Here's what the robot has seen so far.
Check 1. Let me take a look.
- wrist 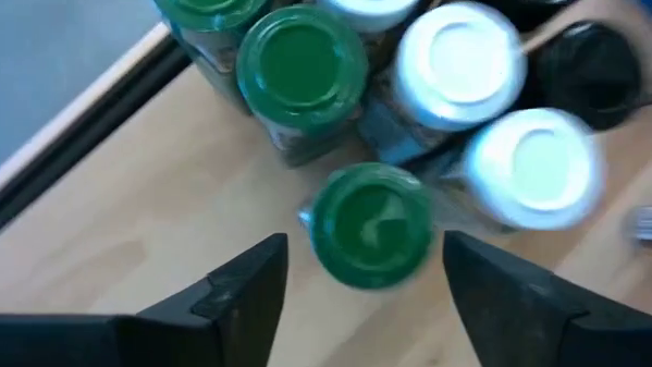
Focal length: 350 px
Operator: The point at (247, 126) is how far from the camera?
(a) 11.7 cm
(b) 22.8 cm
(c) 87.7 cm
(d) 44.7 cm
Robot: (b) 22.8 cm
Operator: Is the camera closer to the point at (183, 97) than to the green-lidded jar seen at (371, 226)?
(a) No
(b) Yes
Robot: (a) No
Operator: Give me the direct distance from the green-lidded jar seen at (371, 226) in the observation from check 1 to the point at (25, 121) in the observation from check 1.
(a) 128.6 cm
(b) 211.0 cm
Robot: (a) 128.6 cm
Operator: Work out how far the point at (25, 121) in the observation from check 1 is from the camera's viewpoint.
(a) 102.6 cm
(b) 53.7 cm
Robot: (a) 102.6 cm
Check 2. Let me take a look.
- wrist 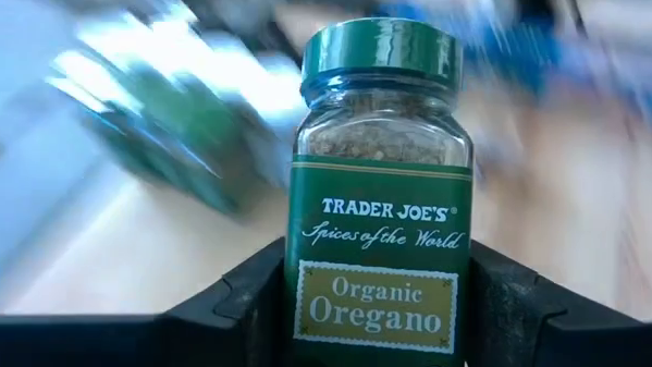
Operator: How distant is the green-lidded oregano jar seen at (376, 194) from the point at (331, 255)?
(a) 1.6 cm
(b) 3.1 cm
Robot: (a) 1.6 cm
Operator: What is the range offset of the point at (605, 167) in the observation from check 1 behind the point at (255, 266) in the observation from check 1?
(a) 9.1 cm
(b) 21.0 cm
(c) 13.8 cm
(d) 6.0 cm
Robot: (b) 21.0 cm
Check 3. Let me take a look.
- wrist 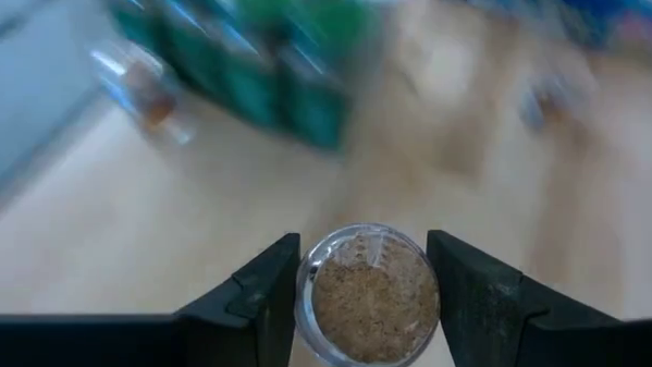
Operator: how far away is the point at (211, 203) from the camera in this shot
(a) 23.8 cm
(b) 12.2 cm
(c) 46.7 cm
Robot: (a) 23.8 cm
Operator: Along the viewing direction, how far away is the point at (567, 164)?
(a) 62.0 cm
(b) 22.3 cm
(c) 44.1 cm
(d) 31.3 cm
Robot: (d) 31.3 cm
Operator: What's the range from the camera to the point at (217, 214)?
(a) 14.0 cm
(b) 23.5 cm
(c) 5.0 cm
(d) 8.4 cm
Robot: (b) 23.5 cm
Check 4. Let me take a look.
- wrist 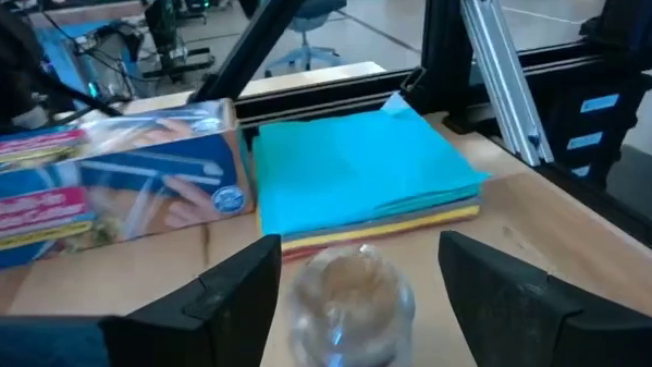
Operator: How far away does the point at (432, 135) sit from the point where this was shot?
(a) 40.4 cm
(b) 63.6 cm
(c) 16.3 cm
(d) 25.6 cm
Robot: (d) 25.6 cm
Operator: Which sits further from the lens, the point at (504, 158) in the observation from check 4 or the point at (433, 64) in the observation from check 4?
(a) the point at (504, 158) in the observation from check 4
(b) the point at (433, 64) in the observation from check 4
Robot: (b) the point at (433, 64) in the observation from check 4
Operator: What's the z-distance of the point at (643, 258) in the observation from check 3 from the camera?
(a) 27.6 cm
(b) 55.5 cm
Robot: (a) 27.6 cm
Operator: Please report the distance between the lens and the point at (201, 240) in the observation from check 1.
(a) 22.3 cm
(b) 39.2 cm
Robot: (a) 22.3 cm
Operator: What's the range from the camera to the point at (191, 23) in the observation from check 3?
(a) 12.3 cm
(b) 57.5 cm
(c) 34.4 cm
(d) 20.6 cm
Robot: (d) 20.6 cm
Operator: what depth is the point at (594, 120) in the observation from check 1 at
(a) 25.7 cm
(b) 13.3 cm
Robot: (b) 13.3 cm
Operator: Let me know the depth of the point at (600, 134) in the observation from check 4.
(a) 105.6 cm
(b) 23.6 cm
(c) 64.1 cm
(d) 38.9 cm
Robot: (d) 38.9 cm
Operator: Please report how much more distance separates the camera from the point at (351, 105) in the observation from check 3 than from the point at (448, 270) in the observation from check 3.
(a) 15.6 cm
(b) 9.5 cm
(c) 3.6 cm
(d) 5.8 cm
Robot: (a) 15.6 cm
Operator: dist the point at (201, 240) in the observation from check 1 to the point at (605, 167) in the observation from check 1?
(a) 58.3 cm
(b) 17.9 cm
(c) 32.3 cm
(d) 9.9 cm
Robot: (c) 32.3 cm
